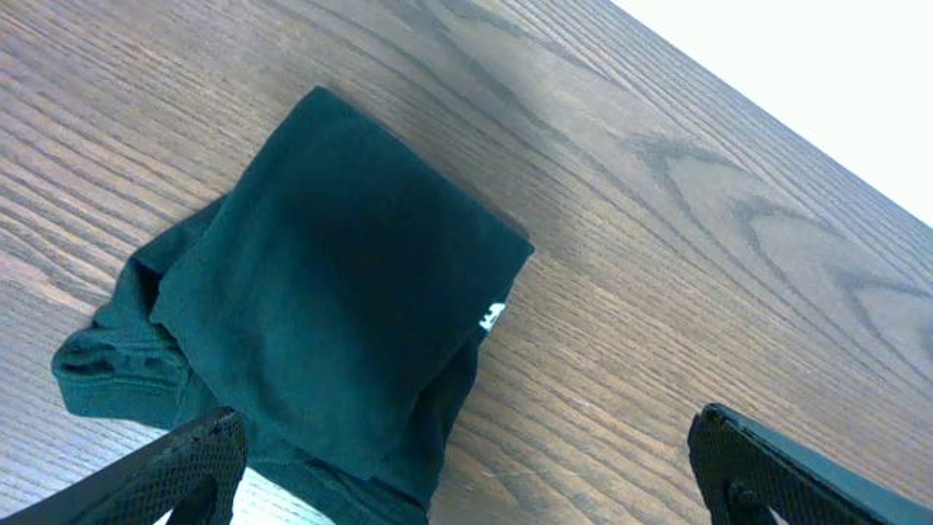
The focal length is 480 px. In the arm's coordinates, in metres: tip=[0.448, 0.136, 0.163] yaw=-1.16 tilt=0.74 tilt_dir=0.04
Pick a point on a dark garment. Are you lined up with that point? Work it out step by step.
Dark garment: at (296, 308)
Going straight down, the gripper lands at: (373, 395)
Gap right in the picture ≈ -0.037 m
Gap up in the picture ≈ 0.039 m
Picture right, in the arm's axes = (cos(yaw), sin(yaw)) = (cos(-1.16), sin(-1.16)) = (0.399, -0.917)
Picture up, in the arm's axes = (-sin(yaw), cos(yaw)) = (0.917, 0.399)
Move = gap right × picture right + gap up × picture up = -0.037 × (0.399, -0.917) + 0.039 × (0.917, 0.399) = (0.021, 0.049) m
Goal = tip + move = (0.448, 0.136) + (0.021, 0.049) = (0.469, 0.185) m
Length of the move = √(0.021² + 0.049²) = 0.053 m
Lined up (within 0.02 m)? 0.053 ≥ 0.02, so no
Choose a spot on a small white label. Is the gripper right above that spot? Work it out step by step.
Small white label: at (497, 306)
Going straight down, the gripper lands at: (373, 395)
Gap right in the picture ≈ 0.068 m
Gap up in the picture ≈ 0.048 m
Picture right, in the arm's axes = (cos(yaw), sin(yaw)) = (cos(-1.16), sin(-1.16)) = (0.399, -0.917)
Picture up, in the arm's axes = (-sin(yaw), cos(yaw)) = (0.917, 0.399)
Move = gap right × picture right + gap up × picture up = 0.068 × (0.399, -0.917) + 0.048 × (0.917, 0.399) = (0.071, -0.043) m
Goal = tip + move = (0.448, 0.136) + (0.071, -0.043) = (0.519, 0.093) m
Length of the move = √(0.071² + (-0.043)²) = 0.083 m
Lined up (within 0.02 m)? 0.083 ≥ 0.02, so no
